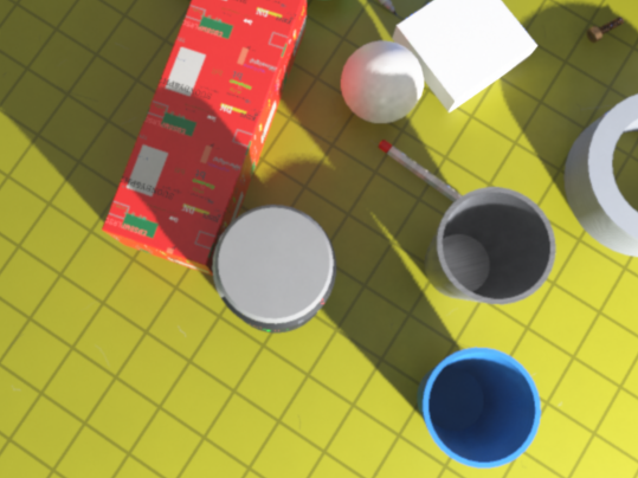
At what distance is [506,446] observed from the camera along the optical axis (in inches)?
19.58

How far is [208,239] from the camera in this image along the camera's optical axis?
0.505 meters

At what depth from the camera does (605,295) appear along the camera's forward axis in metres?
0.585

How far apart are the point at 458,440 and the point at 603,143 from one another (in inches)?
8.50

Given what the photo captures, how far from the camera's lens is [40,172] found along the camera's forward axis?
581 mm

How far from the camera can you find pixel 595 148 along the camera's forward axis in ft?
1.804

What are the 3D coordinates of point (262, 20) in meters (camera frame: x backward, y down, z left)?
(-0.526, -0.141, 0.037)

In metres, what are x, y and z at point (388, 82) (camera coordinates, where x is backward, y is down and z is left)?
(-0.543, -0.104, -0.046)

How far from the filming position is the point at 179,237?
50.4cm

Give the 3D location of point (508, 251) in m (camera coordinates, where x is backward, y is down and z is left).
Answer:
(-0.545, 0.008, -0.124)

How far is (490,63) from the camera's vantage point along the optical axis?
1.894 ft

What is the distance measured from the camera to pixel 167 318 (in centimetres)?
57.1

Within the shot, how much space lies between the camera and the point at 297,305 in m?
0.454

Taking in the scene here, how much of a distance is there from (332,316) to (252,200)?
0.099 metres
